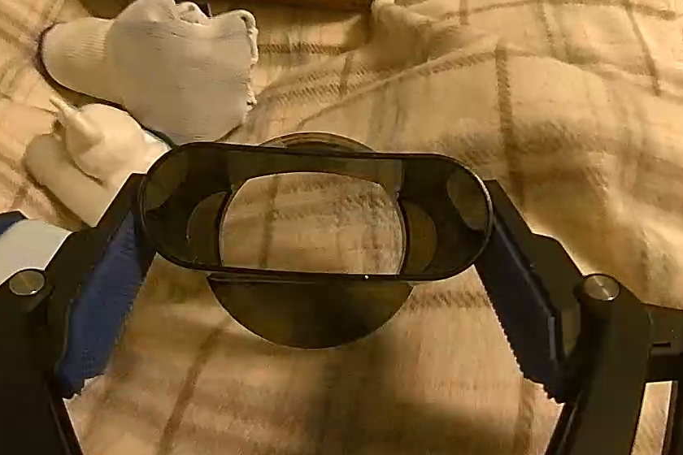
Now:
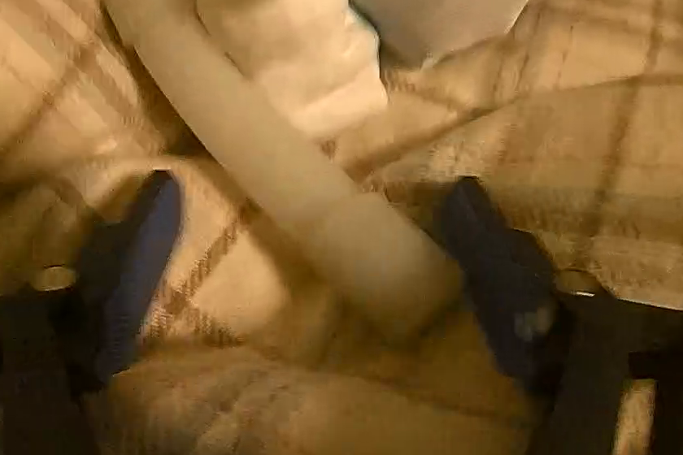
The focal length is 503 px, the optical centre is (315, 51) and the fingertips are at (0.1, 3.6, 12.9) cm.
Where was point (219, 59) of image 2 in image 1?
[88, 180]
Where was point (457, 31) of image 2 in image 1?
[210, 129]
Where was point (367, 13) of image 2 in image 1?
[160, 133]
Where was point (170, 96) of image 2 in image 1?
[69, 206]
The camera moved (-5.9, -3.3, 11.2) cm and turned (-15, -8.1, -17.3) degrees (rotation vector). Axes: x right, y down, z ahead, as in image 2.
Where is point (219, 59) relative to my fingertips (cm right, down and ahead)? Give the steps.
In image 1: (88, 180)
Lens distortion: too large to triangulate
Depth ≈ 12.4 cm
Right of the camera = (x - centre x) * depth / focal length = (219 - 315) * 12.4 / 503 = -2.4 cm
Down from the camera = (y - centre y) * depth / focal length = (59 - 51) * 12.4 / 503 = 0.2 cm
Offset = (right, down, depth) - fingertips = (-2.4, 0.2, 12.4) - (0.1, 3.6, 12.9) = (-2.5, -3.4, -0.5) cm
Would the fingertips close on that exact spot? no
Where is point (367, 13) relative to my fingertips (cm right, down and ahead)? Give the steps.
In image 1: (160, 133)
Lens distortion: too large to triangulate
Depth ≈ 14.4 cm
Right of the camera = (x - centre x) * depth / focal length = (367 - 315) * 14.4 / 503 = 1.5 cm
Down from the camera = (y - centre y) * depth / focal length = (13 - 51) * 14.4 / 503 = -1.1 cm
Offset = (right, down, depth) - fingertips = (1.5, -1.1, 14.4) - (0.1, 3.6, 12.9) = (1.4, -4.7, 1.5) cm
Would the fingertips close on that exact spot? no
